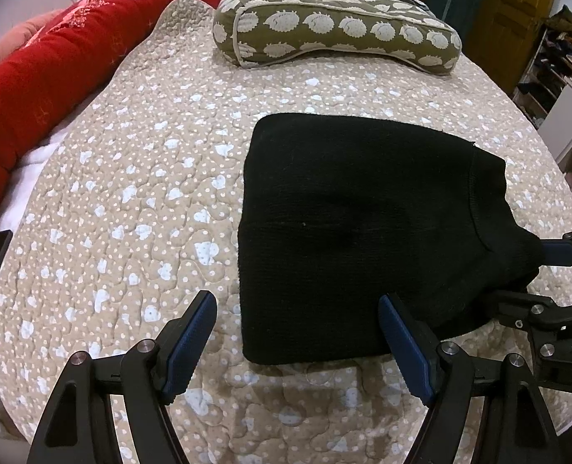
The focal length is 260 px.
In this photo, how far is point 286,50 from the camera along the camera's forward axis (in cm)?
28.6

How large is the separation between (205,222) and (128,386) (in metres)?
0.132

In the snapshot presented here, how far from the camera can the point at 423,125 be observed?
24.4 centimetres

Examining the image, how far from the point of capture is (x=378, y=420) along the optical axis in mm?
111

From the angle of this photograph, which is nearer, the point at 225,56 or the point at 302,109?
the point at 302,109

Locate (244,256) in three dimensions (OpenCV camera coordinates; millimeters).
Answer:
(-19, 11, 117)

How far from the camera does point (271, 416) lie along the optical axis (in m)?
0.114

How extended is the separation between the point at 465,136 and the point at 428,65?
0.183 m

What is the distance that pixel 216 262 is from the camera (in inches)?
6.32

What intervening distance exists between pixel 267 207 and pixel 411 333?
0.085 meters

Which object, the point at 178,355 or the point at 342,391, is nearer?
the point at 178,355

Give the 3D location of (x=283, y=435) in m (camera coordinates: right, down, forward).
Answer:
(-0.003, 0.112, 0.109)

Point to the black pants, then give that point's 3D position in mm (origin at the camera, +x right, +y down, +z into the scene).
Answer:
(362, 227), at (39, -2, 126)

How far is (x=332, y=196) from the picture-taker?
0.126m

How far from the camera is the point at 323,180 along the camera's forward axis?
5.07 inches

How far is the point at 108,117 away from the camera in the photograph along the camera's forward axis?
0.249 meters

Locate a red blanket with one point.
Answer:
(42, 70)

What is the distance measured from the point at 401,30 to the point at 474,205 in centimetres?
31.4

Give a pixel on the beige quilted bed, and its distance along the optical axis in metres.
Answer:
[142, 178], 0.196 metres

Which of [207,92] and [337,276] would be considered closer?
[337,276]
